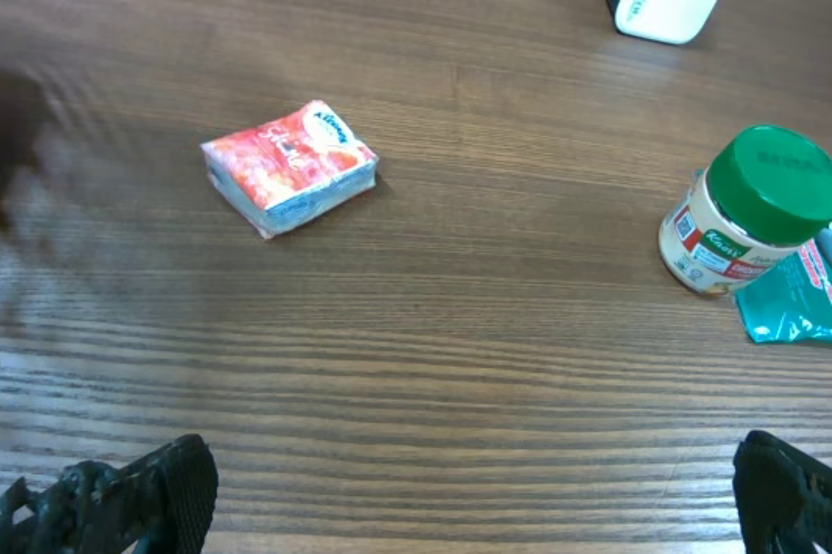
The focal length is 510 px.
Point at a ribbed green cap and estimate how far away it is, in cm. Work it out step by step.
Pixel: (776, 178)
Edge pixels: (733, 140), (821, 229)
Apparent size = √((821 − 733)² + (229 − 140)²) = 125 px
Physical size ≈ 6.2 cm
Depth = focal length × physical size ÷ apparent size = 510 × 6.2 ÷ 125 = 25.3 cm
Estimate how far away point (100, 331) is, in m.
0.217
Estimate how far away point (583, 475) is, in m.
0.239
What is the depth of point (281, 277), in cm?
25.1
